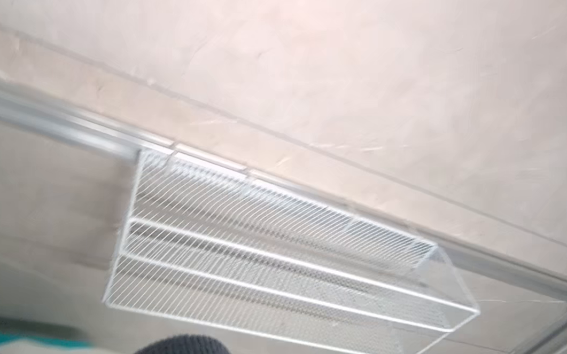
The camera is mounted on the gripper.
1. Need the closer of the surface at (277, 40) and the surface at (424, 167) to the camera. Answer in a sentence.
The closer one is the surface at (277, 40).
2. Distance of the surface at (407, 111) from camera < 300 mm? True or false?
false
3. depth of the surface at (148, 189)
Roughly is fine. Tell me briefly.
About 417 mm from the camera.
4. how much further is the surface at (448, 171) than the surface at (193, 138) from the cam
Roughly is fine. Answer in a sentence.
It's 127 mm deeper.
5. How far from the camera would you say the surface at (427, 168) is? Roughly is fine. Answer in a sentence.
That's 525 mm.
